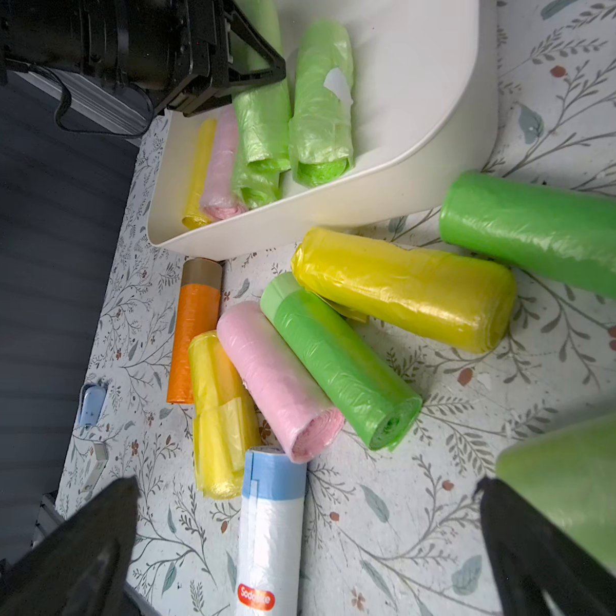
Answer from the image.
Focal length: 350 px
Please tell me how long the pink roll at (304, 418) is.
roughly 135 millimetres
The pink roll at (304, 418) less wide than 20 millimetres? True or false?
false
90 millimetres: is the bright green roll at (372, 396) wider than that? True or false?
false
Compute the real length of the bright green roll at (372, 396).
roughly 147 millimetres
